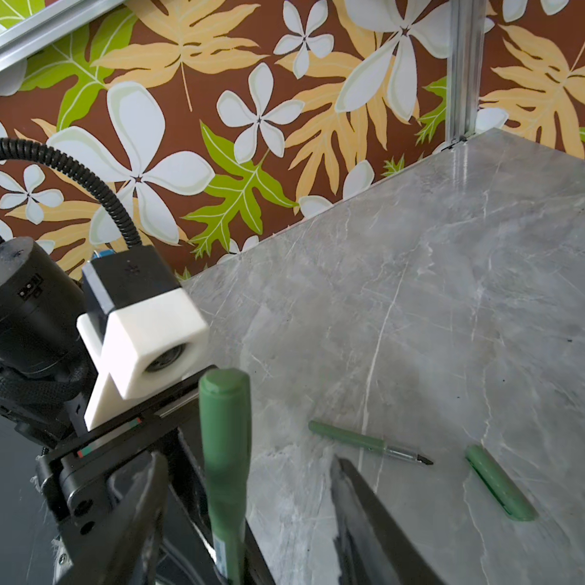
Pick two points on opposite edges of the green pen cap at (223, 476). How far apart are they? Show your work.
Real size ≈ 1.1 cm
Endpoints: (205, 477), (247, 475)
Apparent size = √((247 - 205)² + (477 - 475)²) = 42 px
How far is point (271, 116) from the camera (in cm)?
57.0
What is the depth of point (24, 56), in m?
0.42
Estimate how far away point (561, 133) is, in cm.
49.1
